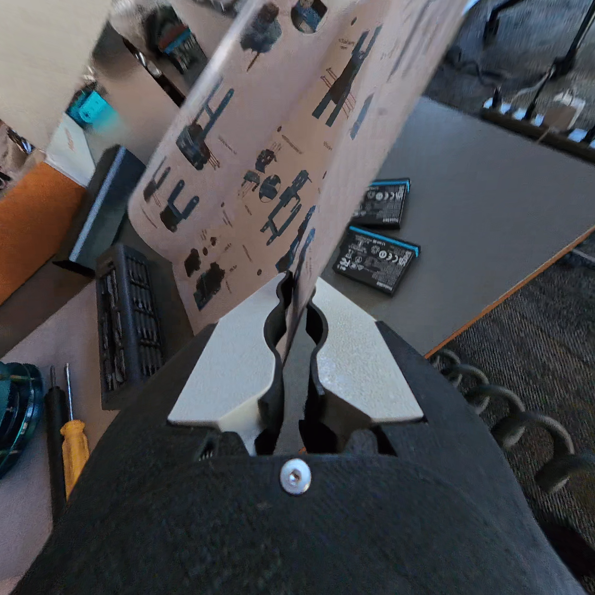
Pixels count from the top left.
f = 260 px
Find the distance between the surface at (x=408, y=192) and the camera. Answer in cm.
That's 20.8 centimeters.
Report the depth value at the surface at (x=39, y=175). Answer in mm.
The depth is 338 millimeters.
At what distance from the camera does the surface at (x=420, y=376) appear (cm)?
Looks like 7.5 centimeters.
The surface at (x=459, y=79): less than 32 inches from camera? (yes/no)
No
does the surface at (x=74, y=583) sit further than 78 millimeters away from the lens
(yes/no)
No
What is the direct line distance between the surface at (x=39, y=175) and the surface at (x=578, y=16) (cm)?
Best guess: 176.3 centimeters.
